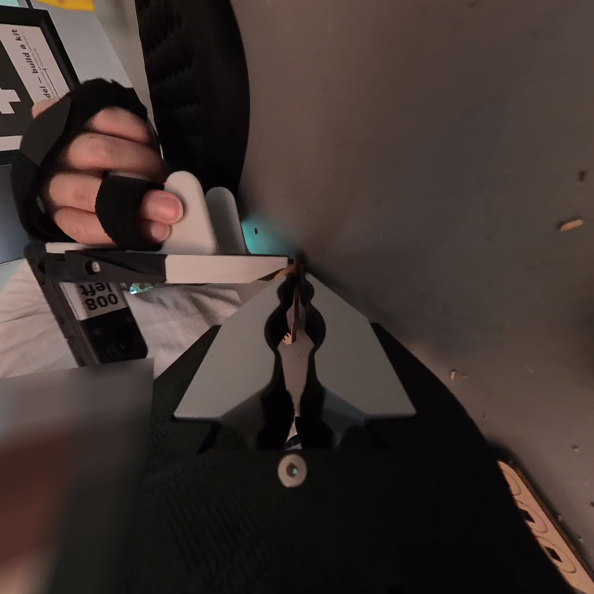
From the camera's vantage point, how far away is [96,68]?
4.518ft

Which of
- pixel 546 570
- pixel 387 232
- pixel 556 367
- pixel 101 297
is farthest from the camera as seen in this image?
pixel 101 297

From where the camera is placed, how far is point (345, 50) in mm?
81

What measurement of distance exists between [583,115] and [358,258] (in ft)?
0.239

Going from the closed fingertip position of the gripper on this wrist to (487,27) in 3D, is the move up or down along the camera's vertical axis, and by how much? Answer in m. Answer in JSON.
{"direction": "up", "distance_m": 0.045}

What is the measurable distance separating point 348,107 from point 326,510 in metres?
0.115

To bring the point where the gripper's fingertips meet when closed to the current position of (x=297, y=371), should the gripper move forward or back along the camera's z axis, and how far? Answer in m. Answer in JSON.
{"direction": "forward", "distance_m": 0.085}

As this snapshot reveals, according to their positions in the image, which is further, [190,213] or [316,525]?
[190,213]

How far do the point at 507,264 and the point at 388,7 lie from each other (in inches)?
3.01

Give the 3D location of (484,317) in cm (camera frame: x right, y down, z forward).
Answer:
(5.9, 0.7, 7.8)

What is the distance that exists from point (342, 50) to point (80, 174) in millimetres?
151

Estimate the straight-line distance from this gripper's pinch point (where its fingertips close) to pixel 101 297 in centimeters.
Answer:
15.7

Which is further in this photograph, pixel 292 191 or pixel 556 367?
pixel 292 191

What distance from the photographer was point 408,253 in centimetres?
9.1

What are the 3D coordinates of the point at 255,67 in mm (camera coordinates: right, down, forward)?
(-20, -110, 120)

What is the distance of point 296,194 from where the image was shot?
0.133 metres

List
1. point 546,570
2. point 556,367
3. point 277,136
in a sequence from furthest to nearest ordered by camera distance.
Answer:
point 277,136 > point 556,367 > point 546,570

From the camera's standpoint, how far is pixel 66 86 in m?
0.528

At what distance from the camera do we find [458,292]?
82mm

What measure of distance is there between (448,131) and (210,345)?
0.312 feet

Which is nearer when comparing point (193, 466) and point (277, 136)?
point (193, 466)

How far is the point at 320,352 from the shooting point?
0.271 feet

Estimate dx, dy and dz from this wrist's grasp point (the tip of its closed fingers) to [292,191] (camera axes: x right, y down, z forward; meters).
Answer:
(-0.001, -0.044, -0.019)

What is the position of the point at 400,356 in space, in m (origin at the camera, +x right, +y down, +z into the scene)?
(0.034, 0.019, 0.081)

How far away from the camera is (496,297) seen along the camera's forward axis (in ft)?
0.240

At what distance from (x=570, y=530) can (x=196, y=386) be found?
0.420ft

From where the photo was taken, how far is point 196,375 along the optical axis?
7.5cm
